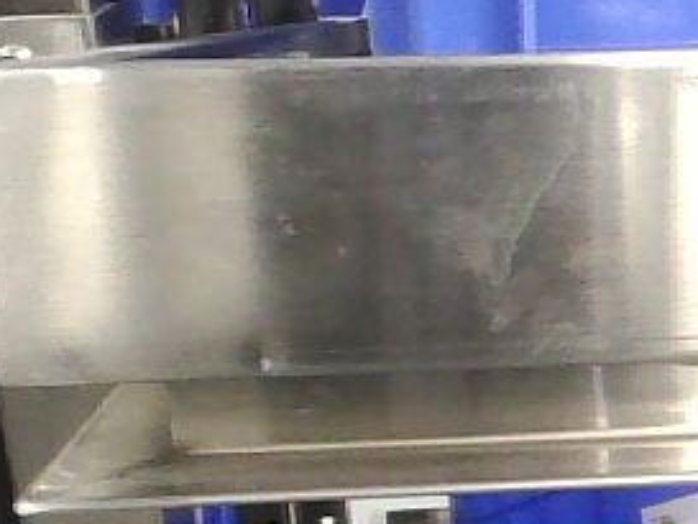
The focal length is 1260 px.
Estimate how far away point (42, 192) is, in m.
0.269
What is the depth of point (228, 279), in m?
0.275
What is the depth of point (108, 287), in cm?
27.4
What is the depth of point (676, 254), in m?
0.279
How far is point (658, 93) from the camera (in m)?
0.271
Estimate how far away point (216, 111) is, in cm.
26.7
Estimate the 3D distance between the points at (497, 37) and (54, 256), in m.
0.108
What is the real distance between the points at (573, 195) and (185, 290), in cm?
8.7
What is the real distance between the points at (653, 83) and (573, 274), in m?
0.045
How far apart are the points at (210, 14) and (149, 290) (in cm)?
83.9
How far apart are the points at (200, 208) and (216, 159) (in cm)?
1.1
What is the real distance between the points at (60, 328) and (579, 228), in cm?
11.6
